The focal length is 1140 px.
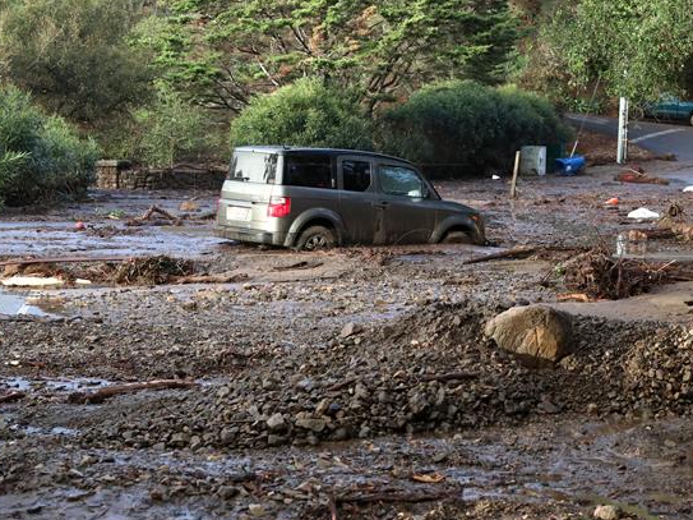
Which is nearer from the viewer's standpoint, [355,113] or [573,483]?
[573,483]

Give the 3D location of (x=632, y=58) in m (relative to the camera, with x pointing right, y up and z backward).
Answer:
(4.94, 3.49, -19.80)

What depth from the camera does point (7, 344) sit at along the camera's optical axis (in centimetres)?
1191

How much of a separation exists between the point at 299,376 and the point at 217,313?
437cm

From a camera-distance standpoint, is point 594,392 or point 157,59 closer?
point 594,392

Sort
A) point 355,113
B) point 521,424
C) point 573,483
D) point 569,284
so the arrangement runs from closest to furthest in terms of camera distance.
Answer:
point 573,483 → point 521,424 → point 569,284 → point 355,113

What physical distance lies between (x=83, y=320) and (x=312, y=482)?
6492 millimetres

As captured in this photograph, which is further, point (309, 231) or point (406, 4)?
point (406, 4)

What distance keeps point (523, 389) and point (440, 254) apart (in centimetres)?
979

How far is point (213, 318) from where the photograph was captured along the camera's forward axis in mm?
13657

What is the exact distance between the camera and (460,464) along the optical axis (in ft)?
26.9

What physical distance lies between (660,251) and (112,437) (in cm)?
1456

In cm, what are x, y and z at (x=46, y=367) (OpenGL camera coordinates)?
(-287, -103, -1092)

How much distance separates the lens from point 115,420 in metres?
9.04

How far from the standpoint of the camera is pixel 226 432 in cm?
860

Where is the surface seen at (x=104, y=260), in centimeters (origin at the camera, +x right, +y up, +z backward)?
(-394, 0, -1850)

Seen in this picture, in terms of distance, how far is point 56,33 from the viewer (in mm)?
39487

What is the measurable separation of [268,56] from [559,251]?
2472 centimetres

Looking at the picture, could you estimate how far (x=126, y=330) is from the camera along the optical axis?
12732 millimetres

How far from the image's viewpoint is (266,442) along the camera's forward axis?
8602 mm

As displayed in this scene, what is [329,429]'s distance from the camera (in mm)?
8858

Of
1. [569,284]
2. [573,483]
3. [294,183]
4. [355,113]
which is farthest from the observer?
[355,113]

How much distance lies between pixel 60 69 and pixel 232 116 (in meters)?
7.03
